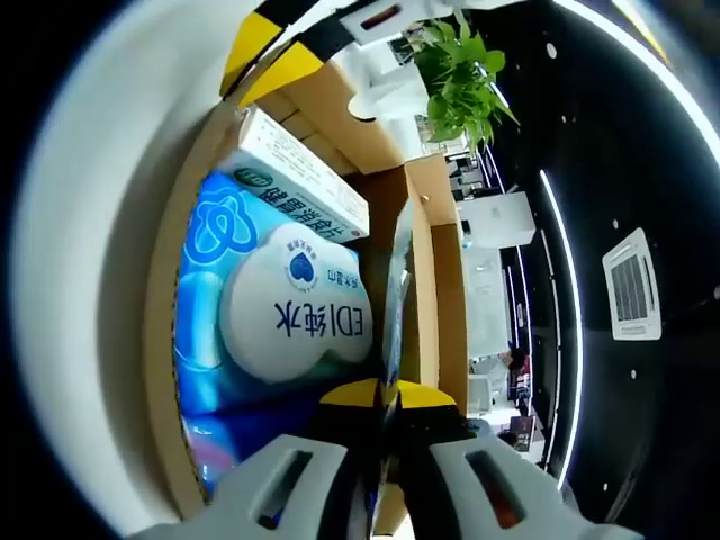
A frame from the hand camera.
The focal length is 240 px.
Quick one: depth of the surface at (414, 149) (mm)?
It's 825mm away.
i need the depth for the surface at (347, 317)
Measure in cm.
The camera is 13.8cm from the surface at (347, 317).
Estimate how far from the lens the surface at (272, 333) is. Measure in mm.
Maybe 90mm.
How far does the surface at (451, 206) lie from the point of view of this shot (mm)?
Somewhere near 295mm.
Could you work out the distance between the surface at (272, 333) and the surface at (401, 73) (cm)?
approx 61.4cm
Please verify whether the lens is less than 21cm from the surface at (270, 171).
yep
